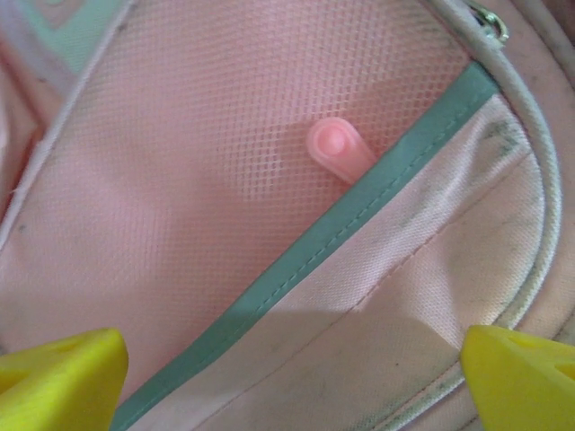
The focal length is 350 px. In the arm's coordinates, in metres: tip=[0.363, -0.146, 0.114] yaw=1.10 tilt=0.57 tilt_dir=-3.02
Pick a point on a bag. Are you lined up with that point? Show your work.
Bag: at (278, 295)
Where the gripper would land: (311, 328)
Error right in the picture ≈ -0.009 m
Error up in the picture ≈ 0.011 m
Picture right, in the arm's axes = (cos(yaw), sin(yaw)) = (cos(1.10), sin(1.10)) = (0.454, 0.891)
Picture up, in the arm's axes = (-sin(yaw), cos(yaw)) = (-0.891, 0.454)
Move = error right · picture right + error up · picture up = -0.009 · (0.454, 0.891) + 0.011 · (-0.891, 0.454) = (-0.014, -0.003) m
Goal = tip + move = (0.363, -0.146) + (-0.014, -0.003) = (0.349, -0.149) m
Length of the move = √((-0.014)² + (-0.003)²) = 0.014 m
Lined up (within 0.02 m)? 0.014 < 0.02, so yes
